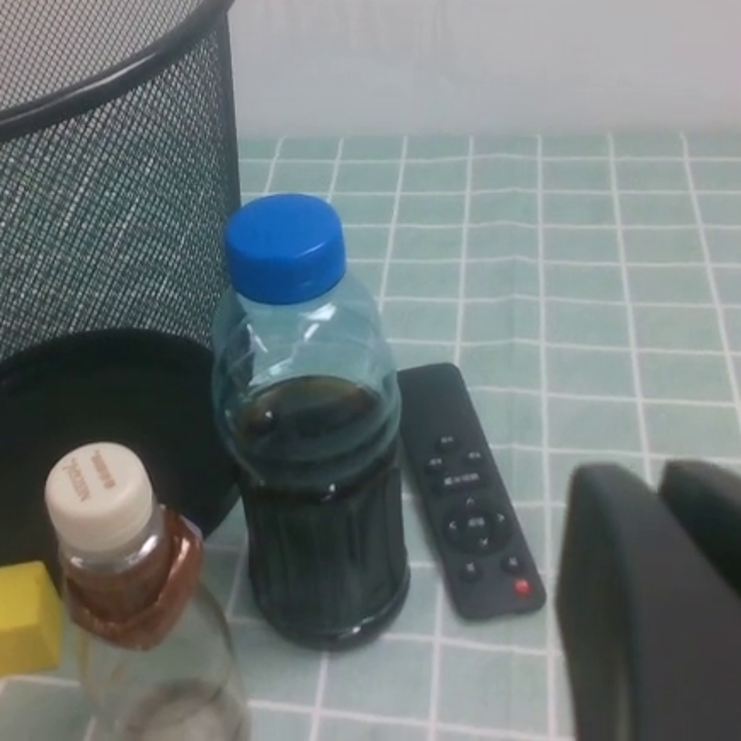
To reach the smaller bottle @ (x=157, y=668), the remote would have to move horizontally in the image, toward the left.
For the beige cap @ (x=97, y=486) to get to the remote, it must be dragged across the image to the right.
In terms of distance from the viewer, the remote is, compared with the beige cap @ (x=97, y=486), farther.
The answer for where the smaller bottle is vertically in the image relative to the beige cap @ (x=97, y=486) is down.
